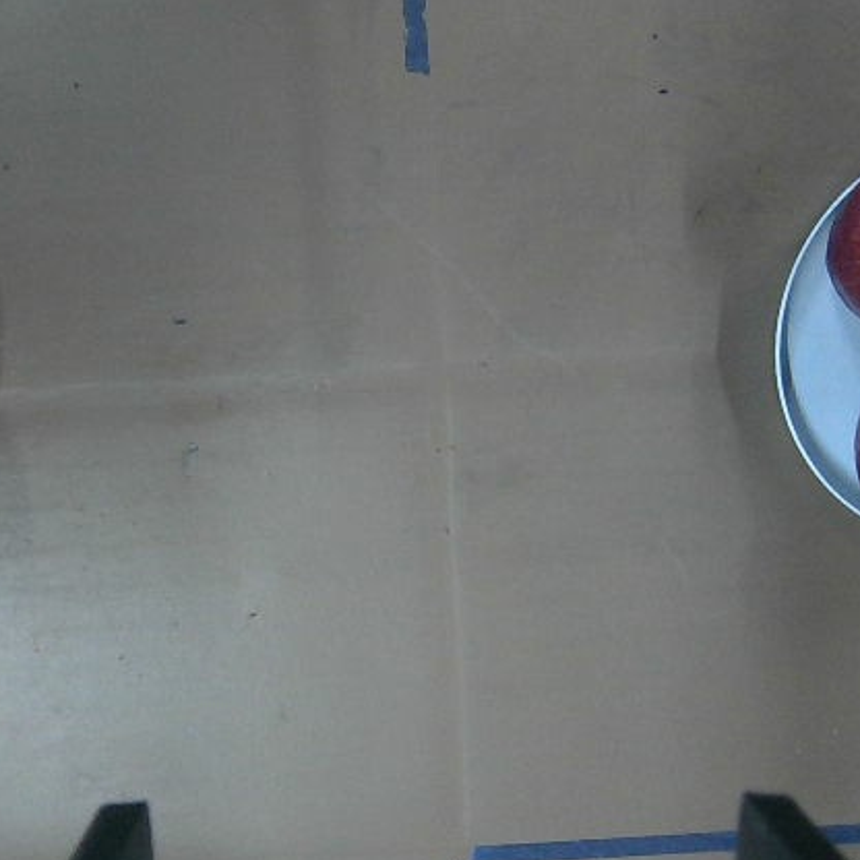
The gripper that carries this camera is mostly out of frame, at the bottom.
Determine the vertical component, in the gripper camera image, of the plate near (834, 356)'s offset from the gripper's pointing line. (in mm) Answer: up 84 mm
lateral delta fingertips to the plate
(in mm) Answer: right 194 mm
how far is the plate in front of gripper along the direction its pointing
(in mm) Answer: 281 mm
